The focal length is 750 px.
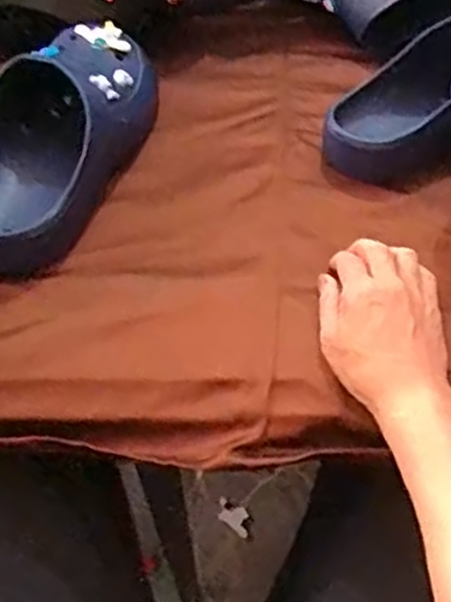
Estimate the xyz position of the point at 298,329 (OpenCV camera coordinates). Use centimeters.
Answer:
(5.0, 1.9, 51.5)

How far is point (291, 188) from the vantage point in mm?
610

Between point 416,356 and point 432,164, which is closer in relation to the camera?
point 416,356

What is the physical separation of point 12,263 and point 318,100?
0.32m

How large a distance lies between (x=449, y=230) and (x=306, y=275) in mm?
131

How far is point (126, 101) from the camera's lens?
65.1 centimetres

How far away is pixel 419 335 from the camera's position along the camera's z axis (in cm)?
47.6

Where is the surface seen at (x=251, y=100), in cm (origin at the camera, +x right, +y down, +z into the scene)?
(2.5, -19.1, 71.2)

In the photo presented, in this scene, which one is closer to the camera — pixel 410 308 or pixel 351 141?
pixel 410 308

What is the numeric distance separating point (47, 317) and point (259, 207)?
18.5cm

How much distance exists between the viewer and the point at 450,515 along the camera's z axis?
1.317 feet

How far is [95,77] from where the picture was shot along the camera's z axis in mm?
629

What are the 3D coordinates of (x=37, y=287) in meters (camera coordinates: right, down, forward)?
(-0.140, -0.011, 0.562)

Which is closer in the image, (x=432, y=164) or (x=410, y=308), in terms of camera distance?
(x=410, y=308)

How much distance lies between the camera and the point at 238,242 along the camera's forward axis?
571 mm

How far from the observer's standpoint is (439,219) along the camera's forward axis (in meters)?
0.60

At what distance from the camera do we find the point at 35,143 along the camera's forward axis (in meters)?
0.65

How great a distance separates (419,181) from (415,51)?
0.13 meters

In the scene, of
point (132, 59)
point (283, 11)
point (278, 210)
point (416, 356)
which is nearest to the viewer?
point (416, 356)

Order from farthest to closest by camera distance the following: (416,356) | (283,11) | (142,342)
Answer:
(283,11)
(142,342)
(416,356)

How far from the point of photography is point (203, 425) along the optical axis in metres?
0.50

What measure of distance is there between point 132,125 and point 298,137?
147 mm

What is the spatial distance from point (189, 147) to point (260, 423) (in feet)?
0.93
